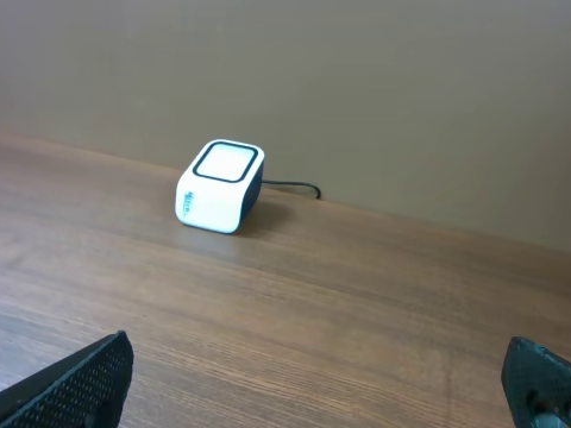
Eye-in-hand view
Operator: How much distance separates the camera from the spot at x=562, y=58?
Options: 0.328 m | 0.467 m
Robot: 0.467 m
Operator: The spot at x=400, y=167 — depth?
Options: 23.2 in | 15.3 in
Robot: 23.2 in
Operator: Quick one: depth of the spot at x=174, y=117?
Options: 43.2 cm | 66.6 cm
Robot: 66.6 cm
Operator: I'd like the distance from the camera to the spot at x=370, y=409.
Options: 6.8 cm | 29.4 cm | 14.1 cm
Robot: 29.4 cm
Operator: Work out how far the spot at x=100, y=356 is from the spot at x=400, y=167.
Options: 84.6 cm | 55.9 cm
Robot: 55.9 cm
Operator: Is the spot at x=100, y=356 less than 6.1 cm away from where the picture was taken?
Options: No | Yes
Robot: No
